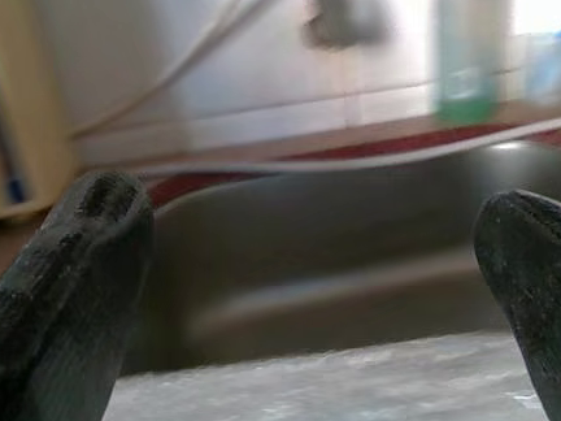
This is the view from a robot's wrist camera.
Compute the depth difference, the spot at (x=213, y=419) minus the spot at (x=27, y=311).
[1] 0.113 m [2] 0.225 m [3] 0.449 m [4] 0.896 m
1
What distance is the spot at (x=317, y=308) from the camera at?
[1] 0.548 m [2] 1.079 m [3] 4.176 m [4] 2.122 m
1
Based on this photo, what's the distance between the spot at (x=129, y=95) and the spot at (x=27, y=311)?
[1] 4.645 m [2] 1.079 m [3] 0.520 m [4] 2.239 m
3
Report the point-to-point distance between the spot at (x=255, y=125) and the spot at (x=317, y=308).
[1] 0.385 m [2] 0.211 m [3] 0.116 m [4] 0.064 m
2
So how far is the spot at (x=213, y=419) from the spot at (x=556, y=98)?
[1] 0.516 m [2] 0.248 m
1
Quick one: depth of the spot at (x=129, y=95)?
[1] 0.296 m [2] 0.549 m [3] 1.017 m [4] 0.160 m
2
Need depth of the spot at (x=252, y=108) from the camera.
[1] 0.576 m [2] 0.115 m [3] 0.196 m [4] 0.336 m
1
